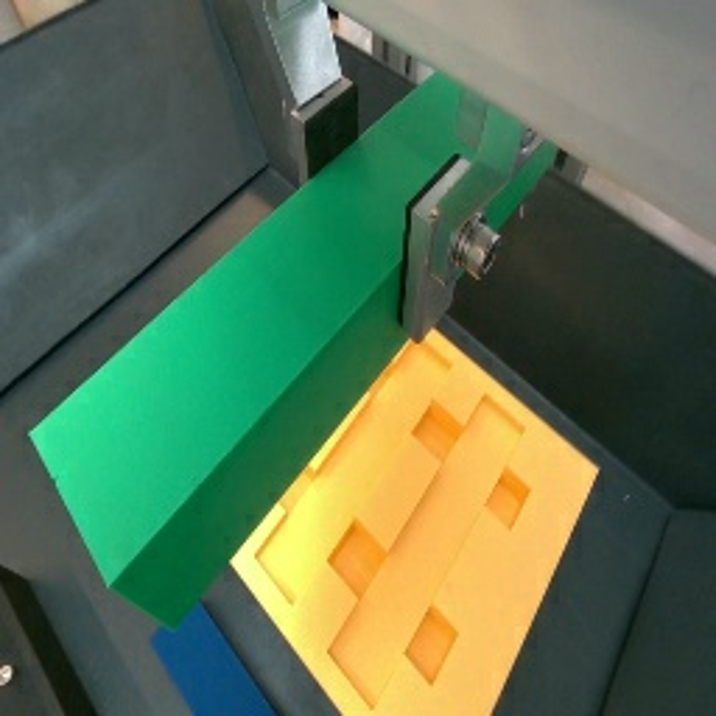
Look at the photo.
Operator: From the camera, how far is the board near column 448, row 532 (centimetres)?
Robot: Roughly 33.6 cm
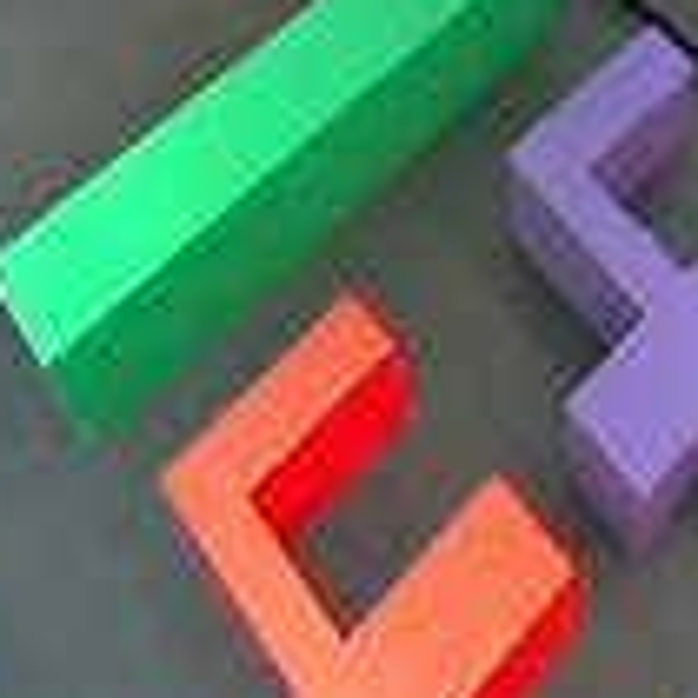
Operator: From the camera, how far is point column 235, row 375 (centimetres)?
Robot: Roughly 34.0 cm
